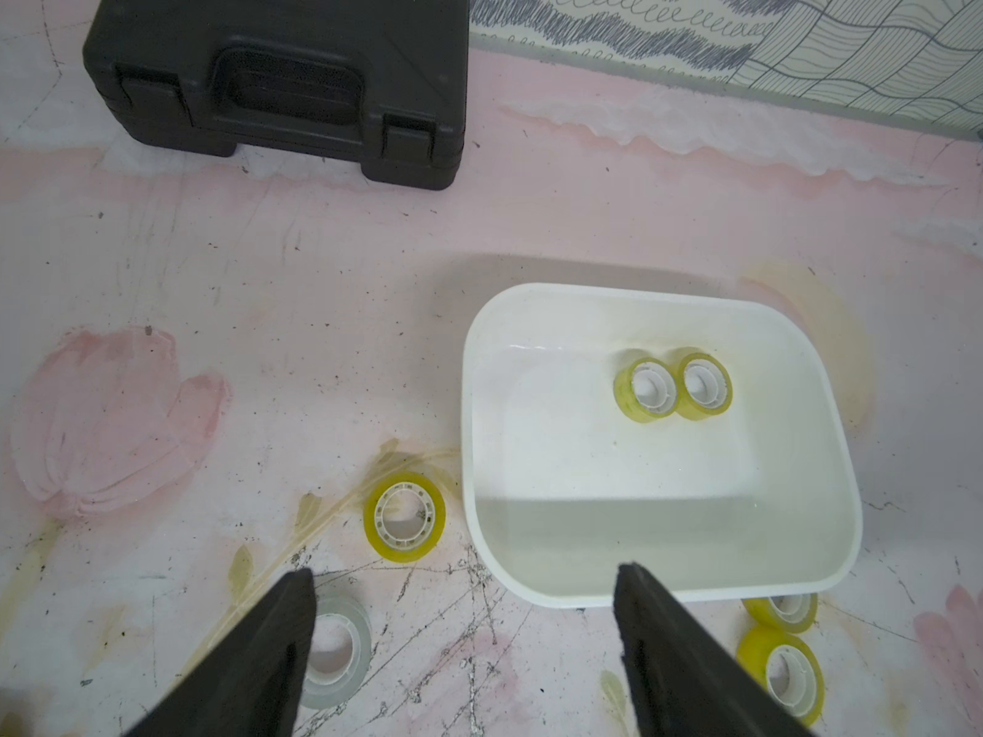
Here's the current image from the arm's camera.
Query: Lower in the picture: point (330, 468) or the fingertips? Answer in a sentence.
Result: In the picture, the fingertips appear lower than point (330, 468).
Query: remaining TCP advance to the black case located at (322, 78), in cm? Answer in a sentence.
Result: The along-axis distance from the fingertips to the black case located at (322, 78) works out to 26.7 cm.
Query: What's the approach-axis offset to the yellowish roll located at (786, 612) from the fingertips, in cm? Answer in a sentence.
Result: In the pointing direction, the distance still to close between the jaws and the yellowish roll located at (786, 612) is 11.0 cm.
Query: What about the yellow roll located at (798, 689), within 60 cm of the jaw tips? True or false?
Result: True
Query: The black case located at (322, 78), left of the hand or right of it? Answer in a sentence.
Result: To grasp the black case located at (322, 78), the jaws have to slide left.
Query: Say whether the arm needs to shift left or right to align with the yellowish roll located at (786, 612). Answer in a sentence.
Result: To grasp the yellowish roll located at (786, 612), the jaws have to slide right.
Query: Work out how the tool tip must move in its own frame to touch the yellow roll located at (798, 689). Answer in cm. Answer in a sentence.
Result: In the end effector's own frame, reaching the yellow roll located at (798, 689) takes a move of 21.1 cm right, 20.5 cm down and 8.2 cm forward.
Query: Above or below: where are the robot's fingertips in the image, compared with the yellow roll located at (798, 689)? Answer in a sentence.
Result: In the image, the robot's fingertips are above the yellow roll located at (798, 689).
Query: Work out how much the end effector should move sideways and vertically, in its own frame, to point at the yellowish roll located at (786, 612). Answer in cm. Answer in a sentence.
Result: The alignment correction needed for the yellowish roll located at (786, 612) in the gripper frame is 21.2 cm right and 17.5 cm down.
